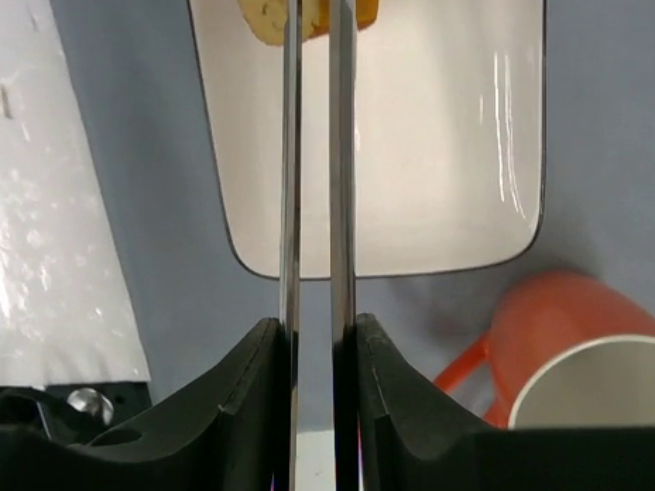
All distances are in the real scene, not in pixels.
The point at (620, 416) lies at a distance from the point at (312, 65) of about 21.6 cm.
The point at (641, 316) is at a depth of 22.4 cm.
The picture puts the point at (438, 126) at a depth of 26.7 cm.
The distance of the point at (407, 133) from the point at (438, 126) is about 1.5 cm.
In this photo, of the point at (620, 416) and the point at (129, 83), the more distant one is the point at (129, 83).
The distance from the camera to the point at (407, 133) is 27.1 cm.
